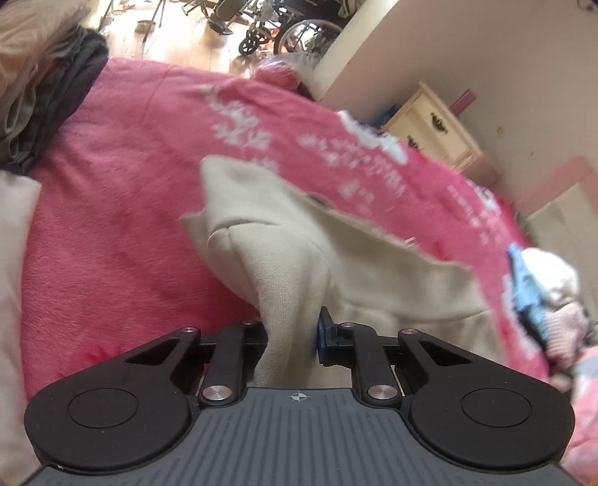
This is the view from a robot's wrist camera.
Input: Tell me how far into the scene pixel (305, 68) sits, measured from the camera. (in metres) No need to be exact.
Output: Roughly 1.45 m from the viewpoint.
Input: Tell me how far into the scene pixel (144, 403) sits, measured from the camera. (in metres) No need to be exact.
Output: Roughly 0.05 m from the viewpoint.
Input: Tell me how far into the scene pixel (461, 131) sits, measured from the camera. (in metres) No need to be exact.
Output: Roughly 1.08 m from the viewpoint.
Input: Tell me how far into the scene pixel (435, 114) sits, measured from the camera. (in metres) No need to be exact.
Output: Roughly 1.19 m from the viewpoint.
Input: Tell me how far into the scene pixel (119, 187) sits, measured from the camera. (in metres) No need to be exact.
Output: Roughly 0.21 m from the viewpoint.
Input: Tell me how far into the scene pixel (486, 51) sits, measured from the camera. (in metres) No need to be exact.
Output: Roughly 1.09 m from the viewpoint.
